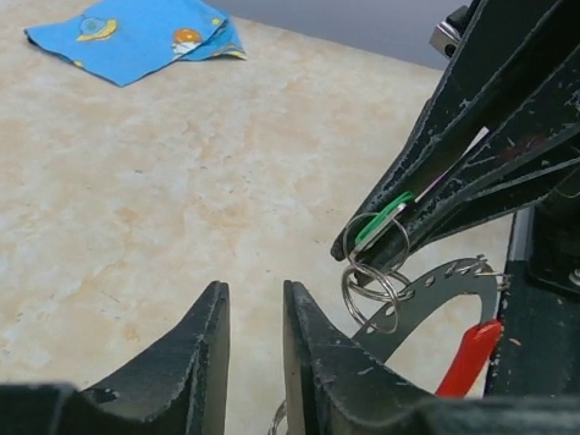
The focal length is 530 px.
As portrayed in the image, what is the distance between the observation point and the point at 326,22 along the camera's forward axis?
2.433 feet

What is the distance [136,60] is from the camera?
1.947 feet

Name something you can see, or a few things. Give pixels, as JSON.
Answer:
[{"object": "grey keyring", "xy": [436, 287]}]

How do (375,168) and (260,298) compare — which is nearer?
(260,298)

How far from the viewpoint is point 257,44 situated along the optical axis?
26.81 inches

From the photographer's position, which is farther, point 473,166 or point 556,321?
point 556,321

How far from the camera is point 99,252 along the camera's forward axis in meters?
0.369

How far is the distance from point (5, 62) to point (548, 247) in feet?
1.868

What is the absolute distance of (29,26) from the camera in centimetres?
64.7

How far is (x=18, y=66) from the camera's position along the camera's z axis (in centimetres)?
56.2

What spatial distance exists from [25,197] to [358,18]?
50.7 centimetres

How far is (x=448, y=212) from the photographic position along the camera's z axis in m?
0.166

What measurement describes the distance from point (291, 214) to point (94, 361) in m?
0.192

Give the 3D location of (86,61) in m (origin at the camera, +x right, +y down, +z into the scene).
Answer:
(-0.230, -0.175, 0.581)

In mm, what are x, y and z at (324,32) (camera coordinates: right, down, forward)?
(47, -260, 753)

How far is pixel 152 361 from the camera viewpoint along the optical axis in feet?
0.293

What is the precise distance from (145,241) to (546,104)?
1.001 feet
